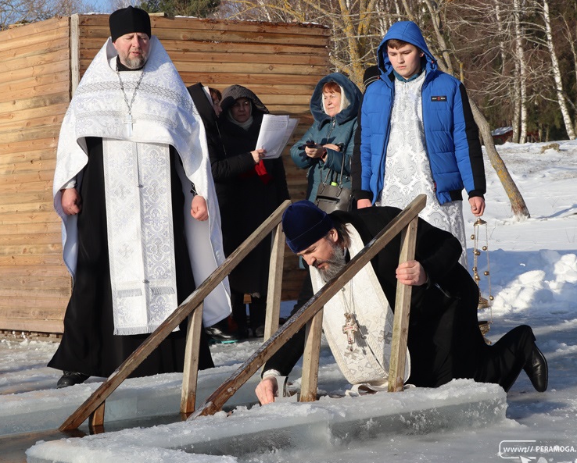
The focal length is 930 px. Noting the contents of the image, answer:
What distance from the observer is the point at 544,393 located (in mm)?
4508

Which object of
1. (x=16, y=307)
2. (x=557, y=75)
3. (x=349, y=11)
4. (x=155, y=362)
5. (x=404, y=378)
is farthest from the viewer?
(x=557, y=75)

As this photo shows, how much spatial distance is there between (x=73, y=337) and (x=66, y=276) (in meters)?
2.01

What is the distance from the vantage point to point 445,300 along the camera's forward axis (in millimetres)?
4010

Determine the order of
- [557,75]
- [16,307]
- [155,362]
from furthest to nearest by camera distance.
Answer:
[557,75] → [16,307] → [155,362]

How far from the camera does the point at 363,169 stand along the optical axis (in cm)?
542

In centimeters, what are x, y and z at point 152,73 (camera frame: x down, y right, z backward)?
(-93, -80, -548)

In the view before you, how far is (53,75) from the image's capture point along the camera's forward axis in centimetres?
715

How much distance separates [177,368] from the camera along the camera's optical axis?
5209 mm

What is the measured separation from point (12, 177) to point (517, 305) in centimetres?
434

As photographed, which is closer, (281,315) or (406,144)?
(406,144)

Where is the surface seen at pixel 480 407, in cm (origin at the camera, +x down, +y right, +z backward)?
(71, 77, -377)

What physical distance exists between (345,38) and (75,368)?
12.2 meters

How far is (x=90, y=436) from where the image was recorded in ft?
10.5

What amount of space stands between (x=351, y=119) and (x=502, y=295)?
2615mm

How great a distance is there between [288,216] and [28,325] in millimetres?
4305

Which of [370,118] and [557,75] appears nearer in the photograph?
[370,118]

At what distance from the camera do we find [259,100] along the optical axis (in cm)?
736

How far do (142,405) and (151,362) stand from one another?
0.77 m

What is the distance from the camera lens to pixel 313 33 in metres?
8.05

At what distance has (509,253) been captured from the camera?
10.2 meters

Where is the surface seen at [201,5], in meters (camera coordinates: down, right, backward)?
(-6.80, -2.61, -27.93)

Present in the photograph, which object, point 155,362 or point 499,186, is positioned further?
point 499,186
